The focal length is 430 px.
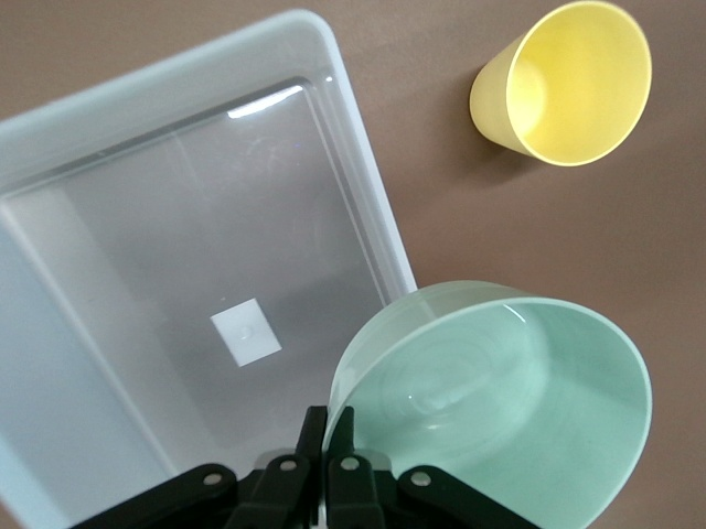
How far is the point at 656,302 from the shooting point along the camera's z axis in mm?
351

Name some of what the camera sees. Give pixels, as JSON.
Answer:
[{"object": "clear bin", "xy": [264, 106]}]

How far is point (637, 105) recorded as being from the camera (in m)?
0.22

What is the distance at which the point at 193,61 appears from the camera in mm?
176

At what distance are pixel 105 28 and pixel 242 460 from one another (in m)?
0.32

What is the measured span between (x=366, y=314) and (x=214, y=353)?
0.386ft

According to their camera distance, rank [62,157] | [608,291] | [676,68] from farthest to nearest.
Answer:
1. [608,291]
2. [676,68]
3. [62,157]

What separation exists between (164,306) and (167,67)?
18.2cm

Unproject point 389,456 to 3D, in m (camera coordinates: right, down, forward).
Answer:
(0.015, 0.087, 0.197)

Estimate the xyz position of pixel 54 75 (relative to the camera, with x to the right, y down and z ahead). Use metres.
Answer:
(-0.184, -0.118, 0.258)

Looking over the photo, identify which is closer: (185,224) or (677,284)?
(185,224)

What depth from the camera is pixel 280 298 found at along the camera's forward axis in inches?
12.29

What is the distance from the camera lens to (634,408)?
148 millimetres

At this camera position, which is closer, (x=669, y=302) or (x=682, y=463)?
(x=669, y=302)

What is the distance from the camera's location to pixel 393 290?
1.028ft

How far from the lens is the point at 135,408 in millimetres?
325

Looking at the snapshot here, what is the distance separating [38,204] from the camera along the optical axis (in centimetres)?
27.6

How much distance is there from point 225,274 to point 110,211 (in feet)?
0.28
